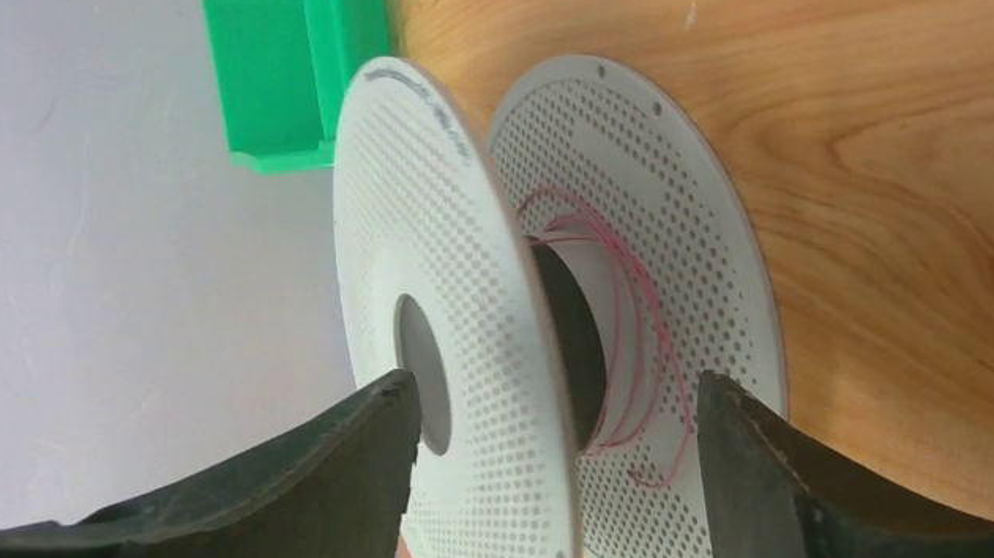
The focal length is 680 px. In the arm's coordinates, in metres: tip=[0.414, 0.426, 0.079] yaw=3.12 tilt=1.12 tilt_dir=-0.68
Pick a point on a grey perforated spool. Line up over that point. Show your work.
Grey perforated spool: at (595, 136)
Going straight down, the gripper lands at: (549, 386)
Error right in the image: about -0.074 m, ignoring height (the point only appears right of the landing spot because of the viewpoint)
Error up in the image: about 0.049 m
Image right, in the arm's axes = (cos(yaw), sin(yaw)) = (cos(3.12), sin(3.12)) = (-1.000, 0.022)
Image up, in the arm's axes = (-sin(yaw), cos(yaw)) = (-0.022, -1.000)
Move = error right * image right + error up * image up = -0.074 * (-1.000, 0.022) + 0.049 * (-0.022, -1.000) = (0.073, -0.051) m
New position = tip + move = (0.414, 0.426) + (0.073, -0.051) = (0.487, 0.375) m
Distance to move = sqrt(0.073^2 + (-0.051)^2) = 0.089 m
Lined up already (within 0.02 m)? 0.089 >= 0.02, so no
